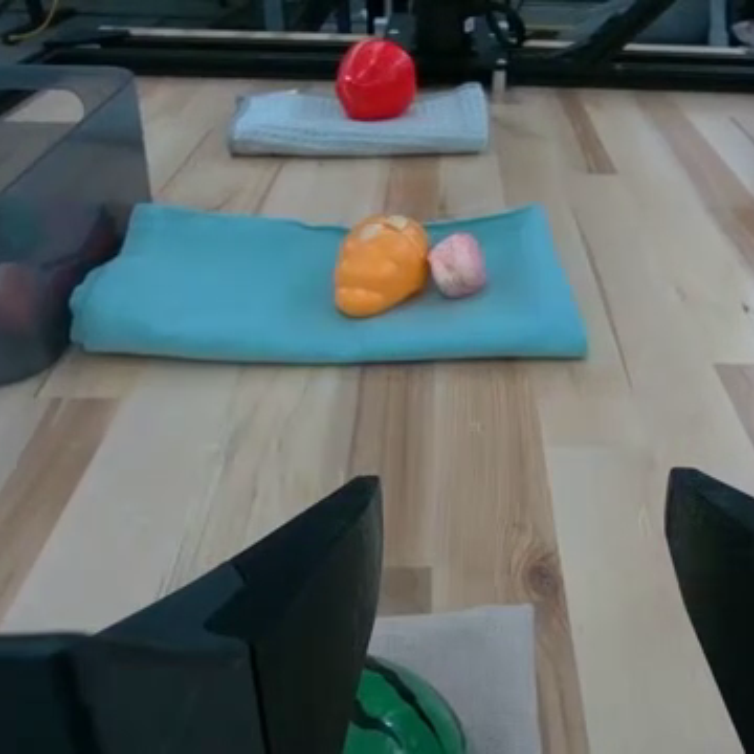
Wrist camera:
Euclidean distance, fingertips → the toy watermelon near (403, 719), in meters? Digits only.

0.048

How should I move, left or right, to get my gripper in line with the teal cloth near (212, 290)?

left

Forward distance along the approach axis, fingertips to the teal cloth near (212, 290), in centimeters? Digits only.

22.9

